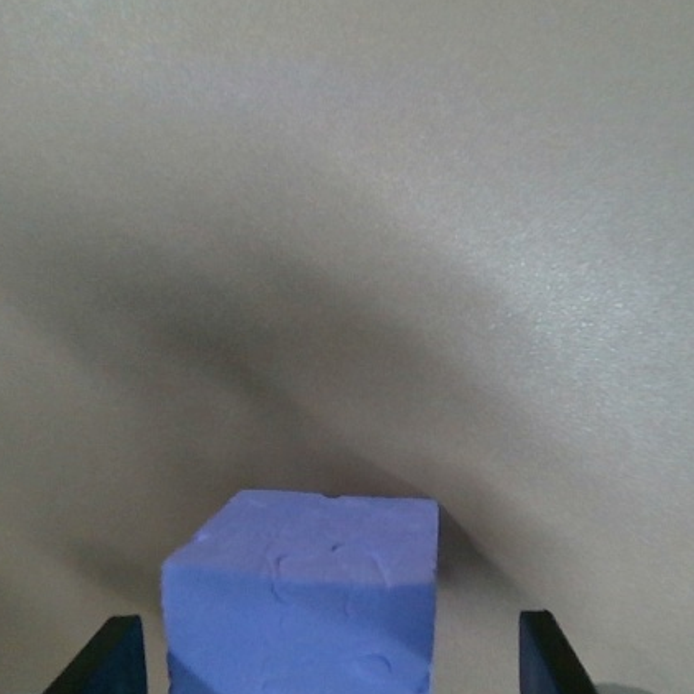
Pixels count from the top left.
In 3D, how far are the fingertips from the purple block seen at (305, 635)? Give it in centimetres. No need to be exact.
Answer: 4 cm
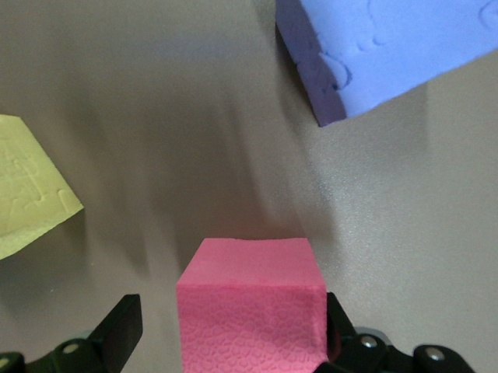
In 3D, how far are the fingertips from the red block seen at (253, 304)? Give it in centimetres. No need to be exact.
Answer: 5 cm
